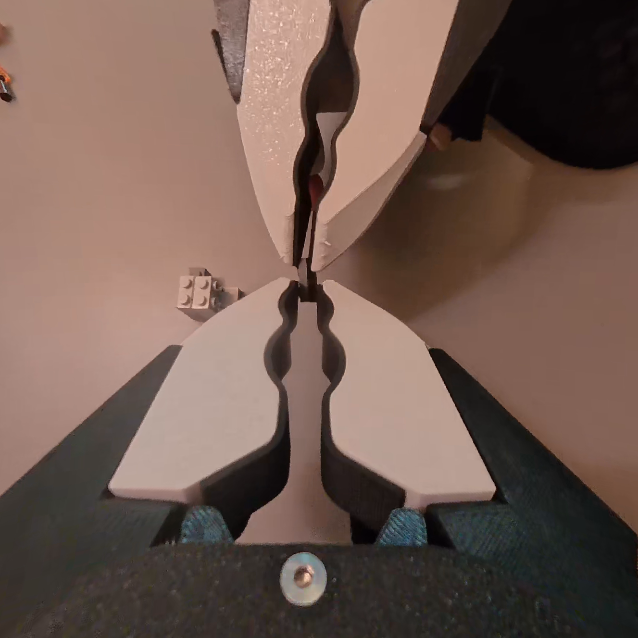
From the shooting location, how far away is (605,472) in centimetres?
16.9

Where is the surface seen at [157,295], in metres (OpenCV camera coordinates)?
(-0.087, -0.012, 0.203)

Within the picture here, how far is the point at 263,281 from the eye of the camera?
0.20 meters

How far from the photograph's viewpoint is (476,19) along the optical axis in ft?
0.35

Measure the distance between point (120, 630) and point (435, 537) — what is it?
0.04 m

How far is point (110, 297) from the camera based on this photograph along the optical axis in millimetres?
204

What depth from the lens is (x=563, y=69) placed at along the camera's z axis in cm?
19.9

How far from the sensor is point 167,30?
25.0 centimetres

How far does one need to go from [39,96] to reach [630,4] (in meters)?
0.35

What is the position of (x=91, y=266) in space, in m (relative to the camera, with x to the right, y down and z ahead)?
(-0.127, -0.029, 0.210)

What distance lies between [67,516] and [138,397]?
0.03 meters

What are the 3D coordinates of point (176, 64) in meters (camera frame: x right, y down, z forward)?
(-0.092, -0.163, 0.242)

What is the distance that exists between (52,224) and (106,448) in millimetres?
205

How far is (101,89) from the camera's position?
0.792 ft

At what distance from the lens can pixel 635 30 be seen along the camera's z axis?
0.656 ft

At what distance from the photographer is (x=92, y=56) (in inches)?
9.80
